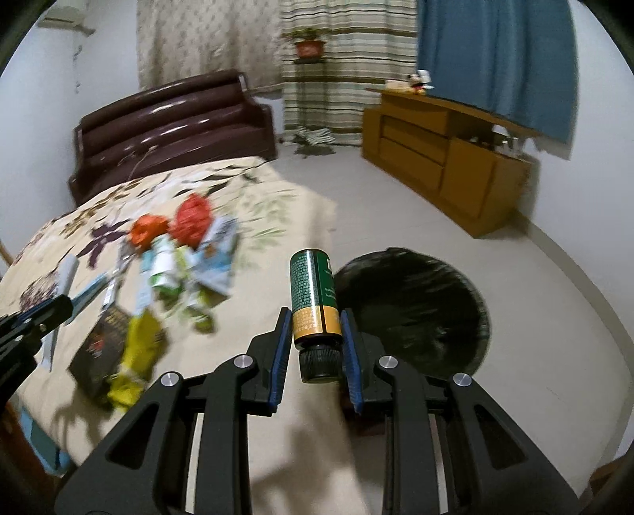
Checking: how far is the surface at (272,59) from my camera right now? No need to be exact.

~1.97 metres.

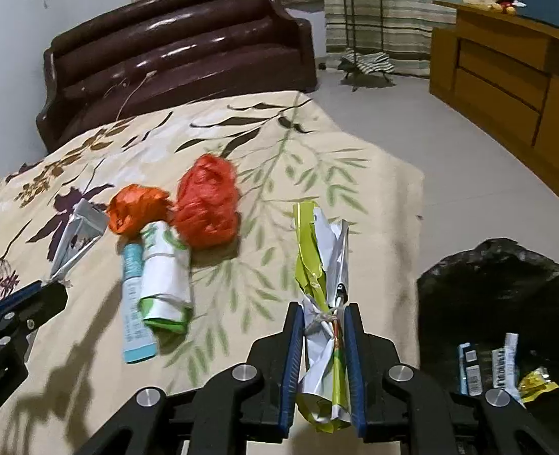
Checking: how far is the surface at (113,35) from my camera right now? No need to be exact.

~1.80 metres.

